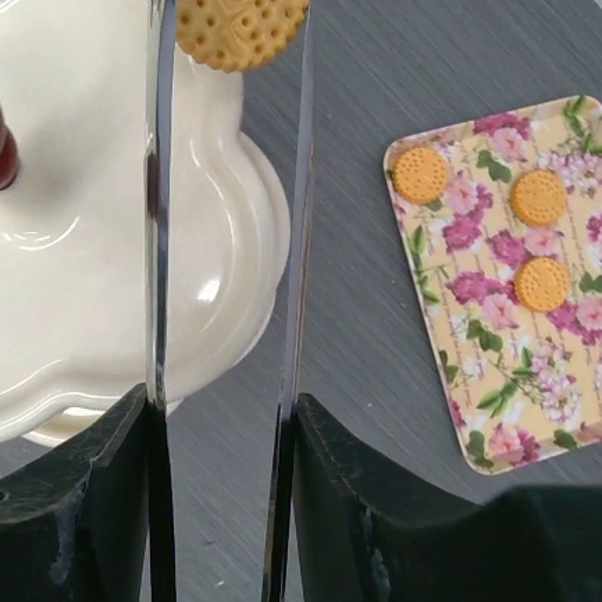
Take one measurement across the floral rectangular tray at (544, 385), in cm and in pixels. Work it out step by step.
True size ≈ 29.5 cm
Opposite edges: (488, 117), (580, 447)
Size in the image = √((580 - 488)² + (447 - 117)²) = 343 px
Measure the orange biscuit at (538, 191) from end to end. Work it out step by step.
True size ≈ 4.9 cm
Opposite edges: (538, 170), (538, 225)
Size in the image = 225 - 170 = 55 px
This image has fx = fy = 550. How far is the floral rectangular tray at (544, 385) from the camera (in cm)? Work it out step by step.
Depth = focal length × true size / size in the image = 550 × 29.5 / 343 = 47.3 cm
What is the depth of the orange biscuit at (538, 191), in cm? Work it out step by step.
Depth = focal length × true size / size in the image = 550 × 4.9 / 55 = 49.0 cm
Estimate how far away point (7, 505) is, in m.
0.068
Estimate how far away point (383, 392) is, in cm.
46.4
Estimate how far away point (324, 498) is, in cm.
9.0
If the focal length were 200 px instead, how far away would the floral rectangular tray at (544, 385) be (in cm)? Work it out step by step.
Depth = focal length × true size / size in the image = 200 × 29.5 / 343 = 17.2 cm
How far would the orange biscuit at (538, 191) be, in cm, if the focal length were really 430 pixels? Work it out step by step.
Depth = focal length × true size / size in the image = 430 × 4.9 / 55 = 38.3 cm
